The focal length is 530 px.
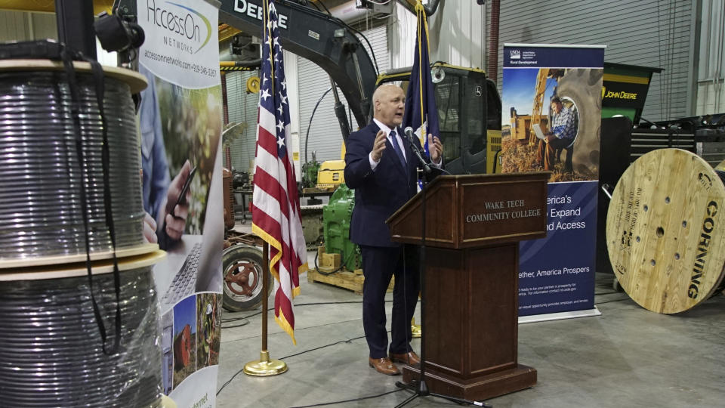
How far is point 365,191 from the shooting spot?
133 inches

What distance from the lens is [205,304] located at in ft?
8.06

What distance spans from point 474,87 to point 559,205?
2.40m

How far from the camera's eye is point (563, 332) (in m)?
4.32

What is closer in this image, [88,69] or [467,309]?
[88,69]

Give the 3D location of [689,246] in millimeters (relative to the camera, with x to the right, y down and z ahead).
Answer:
(2773, 361, 4508)

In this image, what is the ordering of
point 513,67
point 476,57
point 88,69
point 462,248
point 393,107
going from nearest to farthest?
point 88,69
point 462,248
point 393,107
point 513,67
point 476,57

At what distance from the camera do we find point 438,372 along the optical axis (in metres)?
3.12

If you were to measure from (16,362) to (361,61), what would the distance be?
579 centimetres

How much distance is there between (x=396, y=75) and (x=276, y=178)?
10.9 feet

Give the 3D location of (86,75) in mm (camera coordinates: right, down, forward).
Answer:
(-591, -274, 1141)

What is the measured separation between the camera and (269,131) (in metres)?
3.44

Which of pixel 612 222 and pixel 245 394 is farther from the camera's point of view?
pixel 612 222

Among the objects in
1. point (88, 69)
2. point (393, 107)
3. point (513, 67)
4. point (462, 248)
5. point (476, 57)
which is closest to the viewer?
point (88, 69)

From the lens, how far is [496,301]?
3.08m

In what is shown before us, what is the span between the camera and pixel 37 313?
111 cm

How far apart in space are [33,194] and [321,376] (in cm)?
264

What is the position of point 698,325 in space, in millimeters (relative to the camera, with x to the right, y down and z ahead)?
(2834, 1021, 4484)

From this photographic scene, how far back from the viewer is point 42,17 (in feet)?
48.4

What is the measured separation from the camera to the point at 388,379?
3371 millimetres

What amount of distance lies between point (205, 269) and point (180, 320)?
0.27 m

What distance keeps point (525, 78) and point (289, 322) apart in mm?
2842

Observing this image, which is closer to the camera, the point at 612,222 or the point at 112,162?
the point at 112,162
